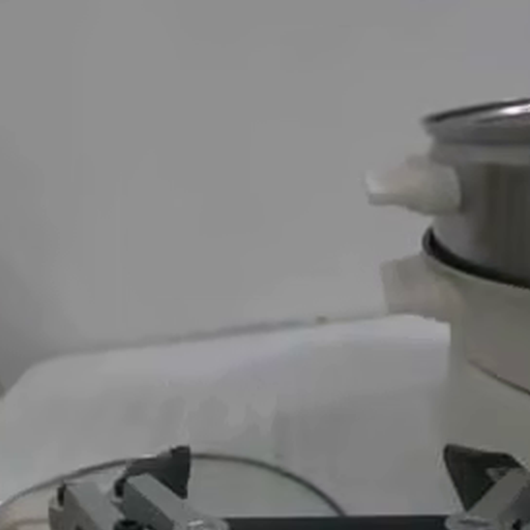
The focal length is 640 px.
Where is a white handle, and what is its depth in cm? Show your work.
Pixel: (420, 186)
Edge pixels: (366, 184), (459, 184)
Size in the image = 459 - 366 = 93 px
Real size ≈ 4.8 cm
Depth = focal length · real size / size in the image = 640 · 4.8 / 93 = 33.0 cm
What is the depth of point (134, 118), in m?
0.637
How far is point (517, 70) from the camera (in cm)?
62.0
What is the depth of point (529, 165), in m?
0.269
